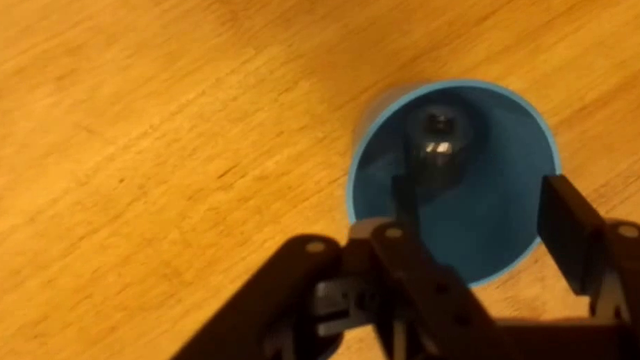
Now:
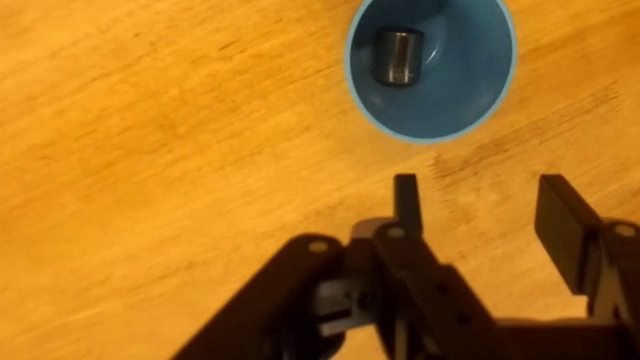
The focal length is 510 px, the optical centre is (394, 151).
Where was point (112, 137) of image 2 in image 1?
[111, 298]
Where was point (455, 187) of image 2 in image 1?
[515, 281]
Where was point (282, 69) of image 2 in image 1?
[292, 186]
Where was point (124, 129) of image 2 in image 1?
[124, 287]
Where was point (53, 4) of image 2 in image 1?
[24, 164]
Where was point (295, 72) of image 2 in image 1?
[308, 187]
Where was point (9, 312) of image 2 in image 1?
out of view
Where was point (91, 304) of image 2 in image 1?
out of view
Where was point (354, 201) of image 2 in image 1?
hidden
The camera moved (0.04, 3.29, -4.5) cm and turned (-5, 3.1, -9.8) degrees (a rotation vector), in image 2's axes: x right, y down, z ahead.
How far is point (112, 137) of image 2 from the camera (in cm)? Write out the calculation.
In image 1: (111, 298)
Lens distortion: small
Corrected for the turn = (111, 298) rotated by (5, -3.1, 9.8) degrees = (61, 202)
Disparity in y = 202 - 137 = 65 px
Pixels from centre = 202 - 151 = 51 px
Depth = (focal length × move down - pixels from centre × move ahead) / disparity = (510 × 3.29 - 51 × (-4.5)) / 65 = (1677.9 - (-229.5)) / 65 = 1907.4 / 65 = 29.3 cm
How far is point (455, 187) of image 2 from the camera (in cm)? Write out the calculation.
In image 1: (515, 281)
Lens distortion: small
Corrected for the turn = (515, 281) rotated by (5, -3.1, 9.8) degrees = (465, 249)
Disparity in y = 249 - 187 = 62 px
Pixels from centre = 249 - 151 = 98 px
Depth = (focal length × move down - pixels from centre × move ahead) / disparity = (510 × 3.29 - 98 × (-4.5)) / 62 = (1677.9 - (-441)) / 62 = 2118.9 / 62 = 34.2 cm
